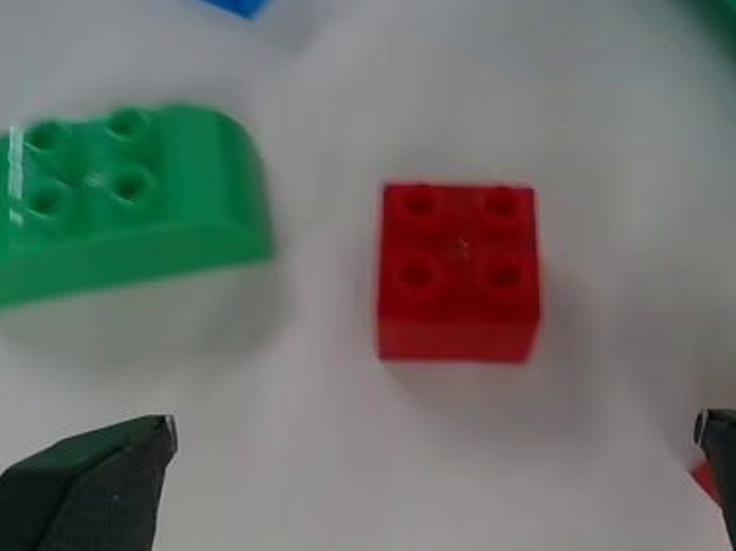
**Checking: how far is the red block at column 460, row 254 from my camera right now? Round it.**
0.15m

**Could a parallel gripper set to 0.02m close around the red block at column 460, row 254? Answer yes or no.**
No

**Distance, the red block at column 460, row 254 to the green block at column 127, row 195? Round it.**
0.07m

